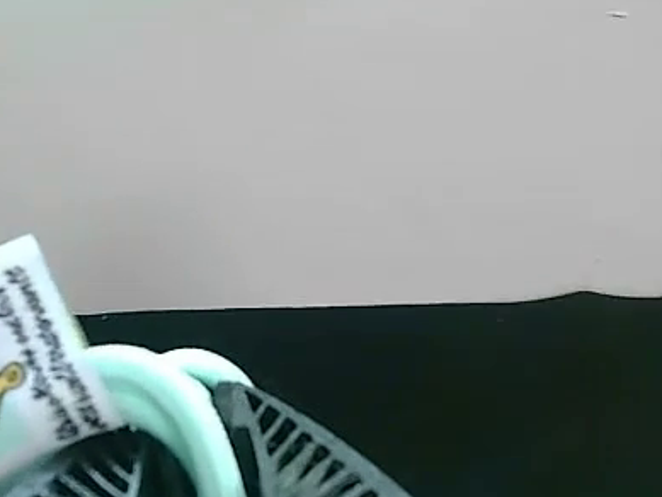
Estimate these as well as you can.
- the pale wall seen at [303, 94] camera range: 40.2 cm
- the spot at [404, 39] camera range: 39.4 cm
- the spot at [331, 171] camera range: 42.3 cm
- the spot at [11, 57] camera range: 38.0 cm
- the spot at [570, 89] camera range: 41.1 cm
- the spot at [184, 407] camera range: 11.2 cm
